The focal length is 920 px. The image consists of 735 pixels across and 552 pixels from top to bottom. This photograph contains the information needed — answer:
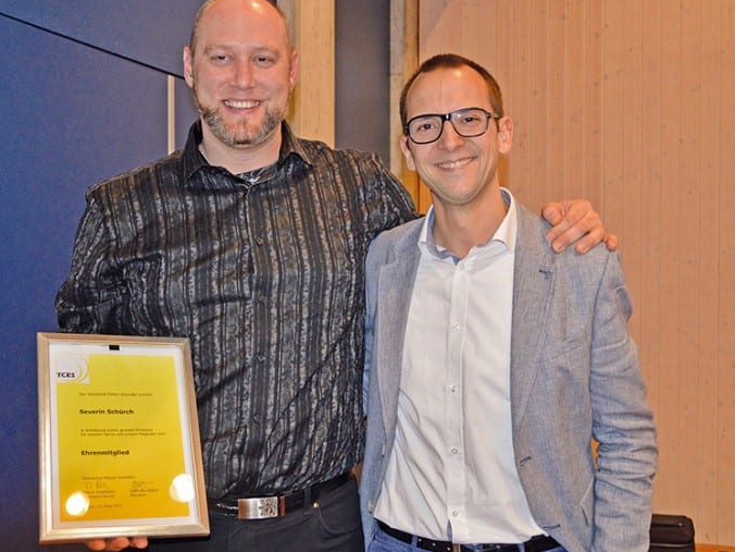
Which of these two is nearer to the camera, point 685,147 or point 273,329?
point 273,329

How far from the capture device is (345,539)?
2135mm

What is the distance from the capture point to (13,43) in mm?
2884

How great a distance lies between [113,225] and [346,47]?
344 centimetres

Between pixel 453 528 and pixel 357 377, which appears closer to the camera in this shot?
pixel 453 528

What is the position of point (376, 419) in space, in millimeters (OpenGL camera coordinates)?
(21, -319, -2051)

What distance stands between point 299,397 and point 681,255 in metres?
4.21

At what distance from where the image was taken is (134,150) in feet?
11.5

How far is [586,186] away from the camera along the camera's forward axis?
5926 millimetres

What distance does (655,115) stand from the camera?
577 cm

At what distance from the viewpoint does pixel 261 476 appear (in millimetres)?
2066

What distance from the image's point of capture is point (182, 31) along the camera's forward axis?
12.5 feet

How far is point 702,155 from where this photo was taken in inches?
223

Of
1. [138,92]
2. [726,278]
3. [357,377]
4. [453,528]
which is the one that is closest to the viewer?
[453,528]

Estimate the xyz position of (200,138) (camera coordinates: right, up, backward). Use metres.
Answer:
(-0.41, 0.33, -2.25)

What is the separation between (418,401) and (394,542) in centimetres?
31

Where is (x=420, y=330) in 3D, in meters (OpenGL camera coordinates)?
(0.11, -0.12, -2.01)

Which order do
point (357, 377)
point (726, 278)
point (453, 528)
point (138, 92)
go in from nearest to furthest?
point (453, 528) < point (357, 377) < point (138, 92) < point (726, 278)

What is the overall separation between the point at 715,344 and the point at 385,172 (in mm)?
3893

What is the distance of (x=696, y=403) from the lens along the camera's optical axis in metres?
5.69

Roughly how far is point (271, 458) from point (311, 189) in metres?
0.66

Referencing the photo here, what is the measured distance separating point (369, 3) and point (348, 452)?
411 cm

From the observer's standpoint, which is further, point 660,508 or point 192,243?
point 660,508
